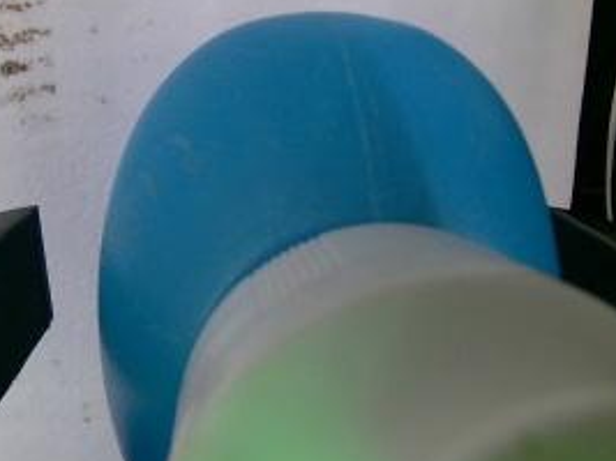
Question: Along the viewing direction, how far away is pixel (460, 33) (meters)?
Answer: 0.214m.

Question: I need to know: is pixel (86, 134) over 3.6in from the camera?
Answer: Yes.

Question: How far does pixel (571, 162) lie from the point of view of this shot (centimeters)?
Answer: 23.6cm.

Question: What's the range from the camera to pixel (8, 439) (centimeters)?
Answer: 21.6cm.

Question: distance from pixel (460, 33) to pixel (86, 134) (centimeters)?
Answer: 16.0cm.

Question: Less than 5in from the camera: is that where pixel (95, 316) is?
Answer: No.

